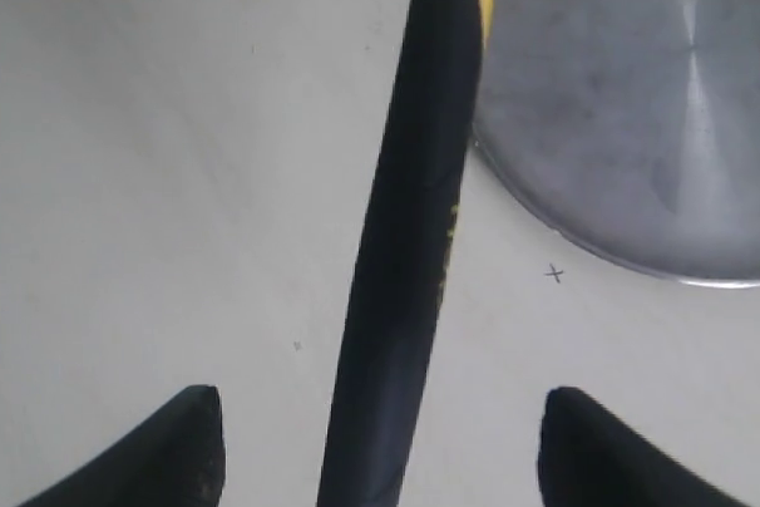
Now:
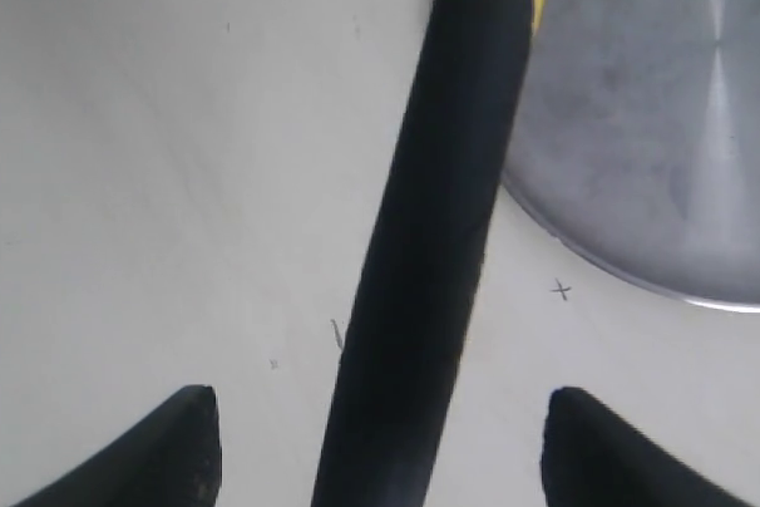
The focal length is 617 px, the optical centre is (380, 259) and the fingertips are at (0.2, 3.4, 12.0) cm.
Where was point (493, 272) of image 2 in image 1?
[487, 257]
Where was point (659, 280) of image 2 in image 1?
[647, 262]
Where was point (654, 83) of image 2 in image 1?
[634, 86]
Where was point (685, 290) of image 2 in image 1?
[674, 271]
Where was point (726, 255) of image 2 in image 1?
[712, 238]
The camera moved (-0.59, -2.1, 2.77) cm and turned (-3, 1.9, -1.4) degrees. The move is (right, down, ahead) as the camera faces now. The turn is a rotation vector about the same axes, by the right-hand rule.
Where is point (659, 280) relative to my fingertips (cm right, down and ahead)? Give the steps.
In image 1: (647, 262)
Lens distortion: small
With the camera's turn undone = (647, 262) rotated by (3, -1.9, 1.4) degrees = (623, 236)
Parallax in y = 236 - 280 = -44 px
Pixels from centre = 236 - 259 = -23 px
Depth = (focal length * move down - pixels from centre * move ahead) / parallax = (617 * (-2.1) - (-23) * 2.77) / (-44) = (-1295.7 - (-63.71)) / (-44) = -1231.99 / (-44) = 28.0 cm
Right of the camera ≈ 12.5 cm
Down from the camera ≈ 0.9 cm
From the fingertips = (right, down, depth) - fingertips = (12.5, 0.9, 28.0) - (0.2, 3.4, 12.0) = (12.3, -2.5, 16.0) cm
Would closing now pinch that exact spot? no
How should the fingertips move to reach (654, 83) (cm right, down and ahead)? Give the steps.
In image 1: (634, 86)
Lens distortion: small
With the camera's turn undone = (634, 86) rotated by (3, -1.9, 1.4) degrees = (619, 59)
Parallax in x = 619 - 654 = -35 px
Pixels from centre = 619 - 380 = 239 px
Depth = (focal length * move right - pixels from centre * move ahead) / parallax = (617 * (-0.59) - 239 * 2.77) / (-35) = (-364.03 - 662.03) / (-35) = -1026.06 / (-35) = 29.3 cm
Right of the camera ≈ 12.9 cm
Down from the camera ≈ -8.3 cm
From the fingertips = (right, down, depth) - fingertips = (12.9, -8.3, 29.3) - (0.2, 3.4, 12.0) = (12.7, -11.7, 17.3) cm
Would closing now pinch that exact spot? no
